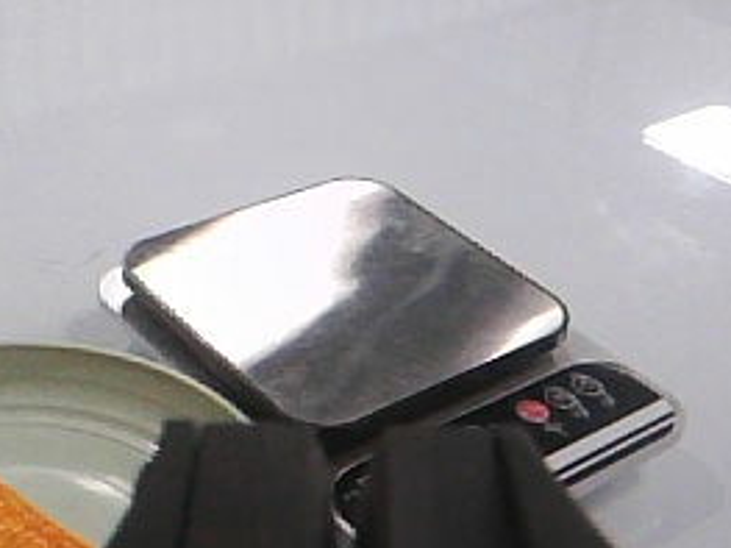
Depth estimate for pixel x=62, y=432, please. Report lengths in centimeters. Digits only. 49.6
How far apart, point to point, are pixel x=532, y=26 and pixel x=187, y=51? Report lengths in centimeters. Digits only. 23.0
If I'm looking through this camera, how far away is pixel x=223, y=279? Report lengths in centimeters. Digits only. 53.5
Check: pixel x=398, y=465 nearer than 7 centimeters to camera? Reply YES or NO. NO.
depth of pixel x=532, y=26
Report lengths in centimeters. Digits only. 88.9
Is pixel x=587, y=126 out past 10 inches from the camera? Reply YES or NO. YES.
